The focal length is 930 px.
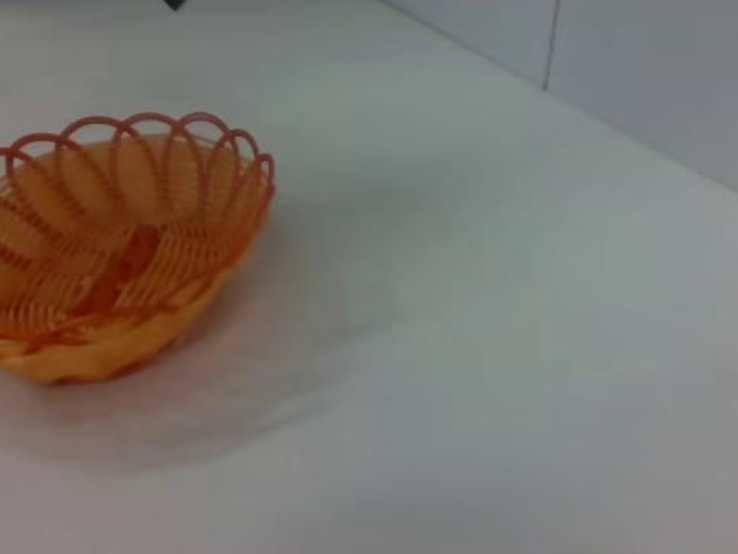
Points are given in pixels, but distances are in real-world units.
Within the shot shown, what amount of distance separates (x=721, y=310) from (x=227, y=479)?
0.770 ft

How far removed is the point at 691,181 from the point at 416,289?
194mm

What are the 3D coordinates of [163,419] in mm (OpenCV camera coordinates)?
(-78, 54, 355)

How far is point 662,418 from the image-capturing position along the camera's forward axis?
1.189 feet

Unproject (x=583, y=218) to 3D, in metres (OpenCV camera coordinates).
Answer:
(0.113, -0.031, 0.489)

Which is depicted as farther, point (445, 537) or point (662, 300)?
point (662, 300)

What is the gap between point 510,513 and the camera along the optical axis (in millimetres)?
321

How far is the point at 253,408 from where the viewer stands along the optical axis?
1.185ft

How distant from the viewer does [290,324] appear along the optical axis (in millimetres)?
407

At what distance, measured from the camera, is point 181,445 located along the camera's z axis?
0.345 meters

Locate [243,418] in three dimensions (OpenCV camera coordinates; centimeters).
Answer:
(-4.8, 5.4, 35.7)

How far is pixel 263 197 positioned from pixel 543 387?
0.152 m

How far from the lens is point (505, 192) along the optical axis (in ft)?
1.680

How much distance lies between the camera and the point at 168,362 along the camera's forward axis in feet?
1.258

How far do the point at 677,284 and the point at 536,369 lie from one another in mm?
100

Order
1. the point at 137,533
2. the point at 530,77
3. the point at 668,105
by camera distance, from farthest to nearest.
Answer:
the point at 530,77, the point at 668,105, the point at 137,533

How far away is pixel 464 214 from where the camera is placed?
49.0 cm

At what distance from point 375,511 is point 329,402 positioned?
58 mm

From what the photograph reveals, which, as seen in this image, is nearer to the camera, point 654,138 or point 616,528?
point 616,528

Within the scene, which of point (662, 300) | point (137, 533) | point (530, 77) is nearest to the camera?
point (137, 533)

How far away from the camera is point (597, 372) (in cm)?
38.4

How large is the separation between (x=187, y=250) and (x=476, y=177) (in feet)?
0.586
